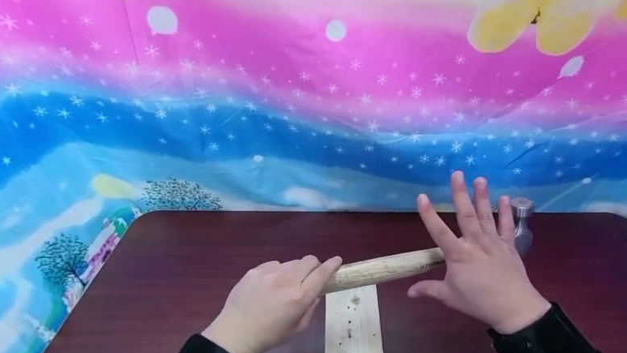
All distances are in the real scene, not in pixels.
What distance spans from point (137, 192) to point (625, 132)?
884 mm

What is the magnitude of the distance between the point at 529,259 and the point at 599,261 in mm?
132

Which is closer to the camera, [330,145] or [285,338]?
[285,338]

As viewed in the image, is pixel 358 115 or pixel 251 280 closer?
pixel 251 280

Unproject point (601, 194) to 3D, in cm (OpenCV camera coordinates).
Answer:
(58.3, 3.8, 69.8)

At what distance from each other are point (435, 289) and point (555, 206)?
498 mm

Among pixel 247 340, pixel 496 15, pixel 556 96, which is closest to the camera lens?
pixel 247 340

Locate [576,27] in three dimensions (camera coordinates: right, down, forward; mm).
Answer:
(354, -226, 485)

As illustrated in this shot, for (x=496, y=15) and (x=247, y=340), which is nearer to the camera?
(x=247, y=340)

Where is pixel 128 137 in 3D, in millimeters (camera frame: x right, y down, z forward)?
(-304, -71, 704)

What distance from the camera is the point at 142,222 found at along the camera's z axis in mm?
805

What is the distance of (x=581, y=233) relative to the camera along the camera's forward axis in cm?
76.9

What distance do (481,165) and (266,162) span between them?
0.390 m

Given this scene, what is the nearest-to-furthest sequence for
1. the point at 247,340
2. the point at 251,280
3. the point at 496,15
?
the point at 247,340 → the point at 251,280 → the point at 496,15

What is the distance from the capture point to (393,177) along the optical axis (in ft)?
2.236

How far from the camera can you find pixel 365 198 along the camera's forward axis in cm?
75.1

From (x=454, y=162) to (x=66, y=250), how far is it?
670 mm

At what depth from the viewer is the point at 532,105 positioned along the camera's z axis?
58.6 centimetres

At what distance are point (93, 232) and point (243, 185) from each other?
0.282m

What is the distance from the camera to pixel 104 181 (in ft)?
2.516

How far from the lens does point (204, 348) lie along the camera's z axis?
0.360 m

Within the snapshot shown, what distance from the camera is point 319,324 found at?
0.545 m

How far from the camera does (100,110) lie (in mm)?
676
